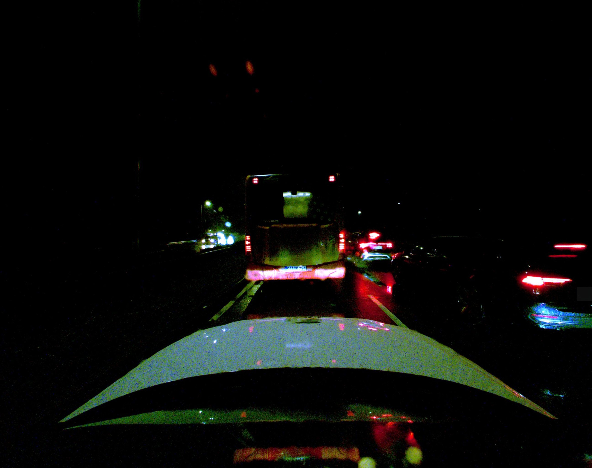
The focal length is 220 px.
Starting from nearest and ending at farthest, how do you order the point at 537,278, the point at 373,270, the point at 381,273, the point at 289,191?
the point at 537,278, the point at 289,191, the point at 381,273, the point at 373,270

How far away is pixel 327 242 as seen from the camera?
5491 mm

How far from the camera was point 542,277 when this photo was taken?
2849 mm

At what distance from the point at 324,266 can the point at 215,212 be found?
65.6m

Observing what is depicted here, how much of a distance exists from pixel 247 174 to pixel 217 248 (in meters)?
6.32

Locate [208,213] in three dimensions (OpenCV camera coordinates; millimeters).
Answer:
(-22267, -4586, 53702)

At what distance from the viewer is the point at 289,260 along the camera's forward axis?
5465mm

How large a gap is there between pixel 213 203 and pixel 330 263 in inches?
2607

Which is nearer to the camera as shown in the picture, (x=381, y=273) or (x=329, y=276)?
(x=329, y=276)

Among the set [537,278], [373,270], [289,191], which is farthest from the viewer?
[373,270]

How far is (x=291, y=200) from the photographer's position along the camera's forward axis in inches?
216

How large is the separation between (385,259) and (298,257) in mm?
6047

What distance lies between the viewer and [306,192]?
551 centimetres

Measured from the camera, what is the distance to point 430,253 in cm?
501

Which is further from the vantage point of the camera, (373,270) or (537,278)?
(373,270)

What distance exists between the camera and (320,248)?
5.50m

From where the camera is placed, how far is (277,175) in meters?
5.48

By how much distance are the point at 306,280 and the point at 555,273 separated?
410 cm

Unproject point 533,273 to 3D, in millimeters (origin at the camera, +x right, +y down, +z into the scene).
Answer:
(3019, 526, 2866)

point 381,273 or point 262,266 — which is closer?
point 262,266

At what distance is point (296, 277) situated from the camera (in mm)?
5412

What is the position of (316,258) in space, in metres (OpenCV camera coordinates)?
(0.40, 0.62, 5.47)

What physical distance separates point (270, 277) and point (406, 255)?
367cm
